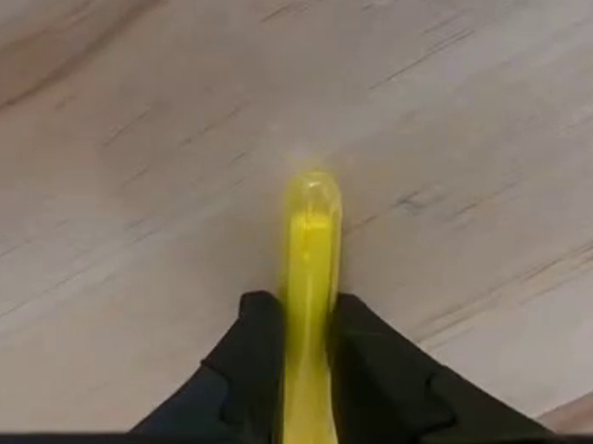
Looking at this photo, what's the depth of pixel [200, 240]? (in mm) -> 83 mm
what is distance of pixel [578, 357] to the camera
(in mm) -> 96 mm
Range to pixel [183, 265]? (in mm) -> 85 mm
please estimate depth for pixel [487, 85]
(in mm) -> 78 mm
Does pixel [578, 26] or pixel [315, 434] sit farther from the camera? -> pixel [315, 434]
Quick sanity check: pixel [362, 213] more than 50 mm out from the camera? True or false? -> true
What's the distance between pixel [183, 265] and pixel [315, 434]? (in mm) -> 39 mm
